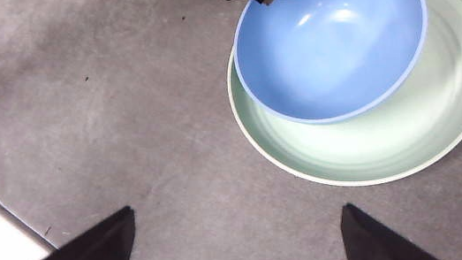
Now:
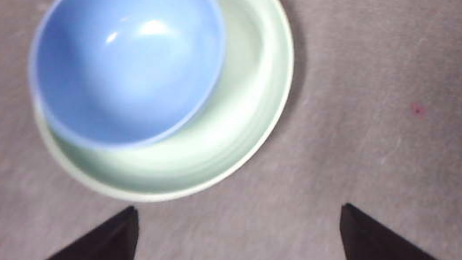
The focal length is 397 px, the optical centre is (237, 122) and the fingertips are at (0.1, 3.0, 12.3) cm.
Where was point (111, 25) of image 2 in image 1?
[308, 6]
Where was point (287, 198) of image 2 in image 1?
[445, 224]
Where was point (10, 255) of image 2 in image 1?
[174, 193]
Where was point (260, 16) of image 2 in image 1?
[458, 35]
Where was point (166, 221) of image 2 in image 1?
[315, 207]
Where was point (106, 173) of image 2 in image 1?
[265, 139]
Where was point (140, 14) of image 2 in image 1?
[339, 0]
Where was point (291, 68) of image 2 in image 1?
out of view
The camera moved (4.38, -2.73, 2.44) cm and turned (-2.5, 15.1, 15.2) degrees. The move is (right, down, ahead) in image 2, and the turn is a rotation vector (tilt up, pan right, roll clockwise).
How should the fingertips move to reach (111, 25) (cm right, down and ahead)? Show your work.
Match in image 1: (308, 6)
Lens distortion: small
Without the rotation = (308, 6) rotated by (2.5, -15.1, -15.2) degrees = (168, -14)
Parallax in x = 168 - 111 = 57 px
Pixels from centre = 168 - 237 = -69 px
Depth = (focal length × move right - pixels from centre × move ahead) / parallax = (397 × 4.38 - (-69) × 2.44) / 57 = (1738.86 - (-168.36)) / 57 = 1907.22 / 57 = 33.5 cm
Right of the camera = (x - centre x) × depth / focal length = (111 - 237) × 33.5 / 397 = -10.6 cm
Down from the camera = (y - centre y) × depth / focal length = (25 - 122) × 33.5 / 397 = -8.2 cm
Offset = (right, down, depth) - fingertips = (-10.6, -8.2, 33.5) - (0.1, 3.0, 12.3) = (-10.7, -11.2, 21.2) cm
Between the fingers? no
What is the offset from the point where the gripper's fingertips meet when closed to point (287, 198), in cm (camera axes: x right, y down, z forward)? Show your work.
Match in image 1: (445, 224)
Lens distortion: small
Without the rotation = (445, 224) rotated by (2.5, -15.1, -15.2) degrees = (340, 158)
Parallax in x = 340 - 287 = 53 px
Pixels from centre = 340 - 237 = 103 px
Depth = (focal length × move right - pixels from centre × move ahead) / parallax = (397 × 4.38 - 103 × 2.44) / 53 = (1738.86 - 251.32) / 53 = 1487.54 / 53 = 28.1 cm
Right of the camera = (x - centre x) × depth / focal length = (287 - 237) × 28.1 / 397 = 3.5 cm
Down from the camera = (y - centre y) × depth / focal length = (198 - 122) × 28.1 / 397 = 5.4 cm
Offset = (right, down, depth) - fingertips = (3.5, 5.4, 28.1) - (0.1, 3.0, 12.3) = (3.4, 2.4, 15.8) cm
Between the fingers? no
